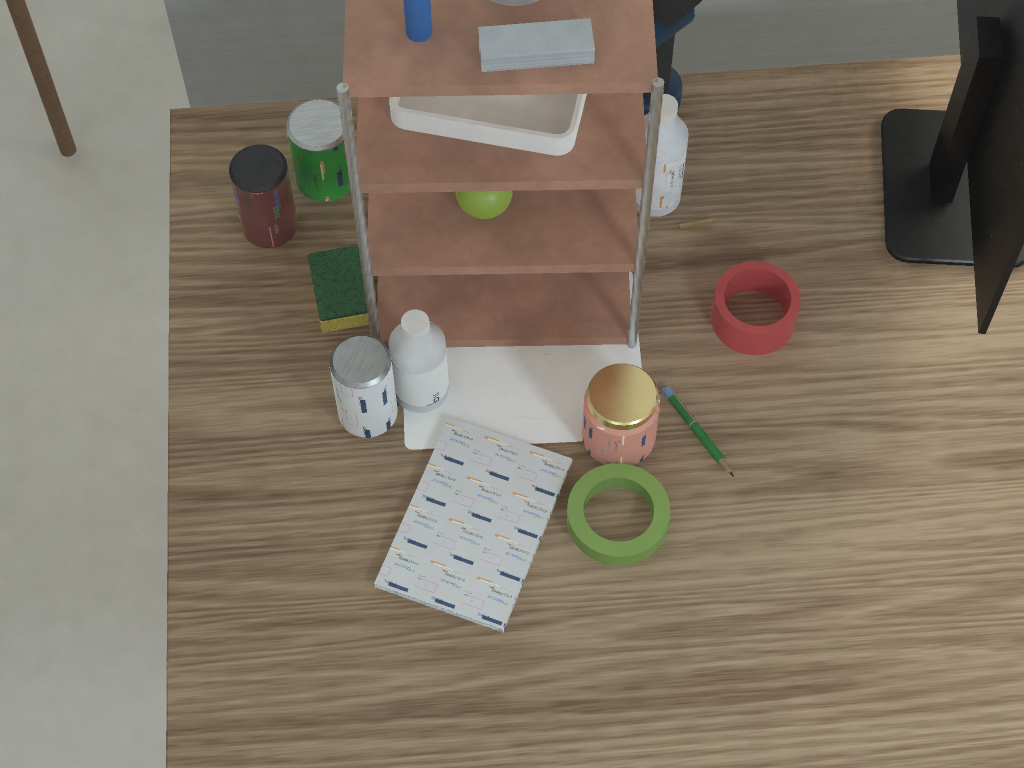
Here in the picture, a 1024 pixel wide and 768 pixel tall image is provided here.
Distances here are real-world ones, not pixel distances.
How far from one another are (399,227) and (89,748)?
110.7 centimetres

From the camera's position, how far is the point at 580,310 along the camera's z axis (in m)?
2.161

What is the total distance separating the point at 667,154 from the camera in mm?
2134

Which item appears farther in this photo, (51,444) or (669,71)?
(51,444)

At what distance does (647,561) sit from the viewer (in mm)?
2027

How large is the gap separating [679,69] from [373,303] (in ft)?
2.518

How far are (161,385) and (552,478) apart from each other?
1.144 m

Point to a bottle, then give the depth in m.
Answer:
(419, 363), 2.023 m

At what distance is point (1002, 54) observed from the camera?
78.89 inches

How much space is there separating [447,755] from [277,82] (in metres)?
1.056

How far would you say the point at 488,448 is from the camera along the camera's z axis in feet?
6.831

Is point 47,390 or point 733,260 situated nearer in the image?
point 733,260

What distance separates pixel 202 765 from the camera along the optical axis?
1.920m

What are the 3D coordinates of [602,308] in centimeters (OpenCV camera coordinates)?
(10.4, -8.6, 216.2)

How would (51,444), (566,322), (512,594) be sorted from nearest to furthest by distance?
(512,594), (566,322), (51,444)

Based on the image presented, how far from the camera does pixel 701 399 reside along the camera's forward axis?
2.122 metres

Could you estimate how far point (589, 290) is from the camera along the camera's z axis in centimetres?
217.4

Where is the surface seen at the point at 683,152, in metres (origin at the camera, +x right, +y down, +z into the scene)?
(0.195, -0.264, 2.152)
